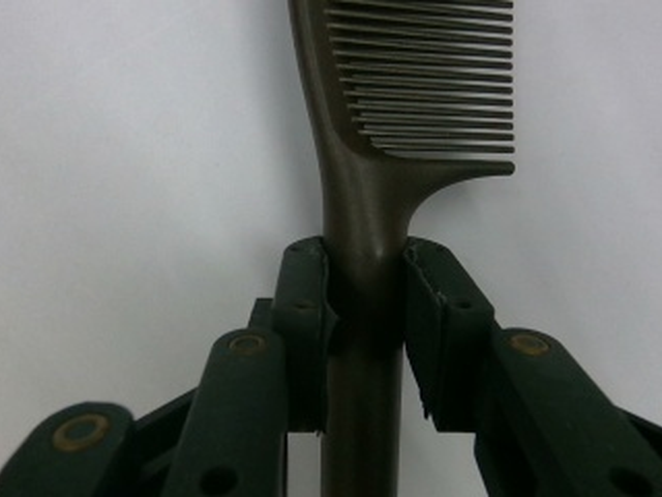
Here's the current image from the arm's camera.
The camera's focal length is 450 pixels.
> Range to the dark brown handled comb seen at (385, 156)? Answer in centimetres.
It's roughly 8.2 centimetres from the lens.
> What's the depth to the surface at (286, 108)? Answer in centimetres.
11.0 centimetres from the camera.
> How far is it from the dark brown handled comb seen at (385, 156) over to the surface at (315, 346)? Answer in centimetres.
3.6 centimetres
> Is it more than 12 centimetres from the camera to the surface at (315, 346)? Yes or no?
no
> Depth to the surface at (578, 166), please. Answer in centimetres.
About 11.9 centimetres.
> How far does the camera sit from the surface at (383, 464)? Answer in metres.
Its depth is about 0.091 metres.
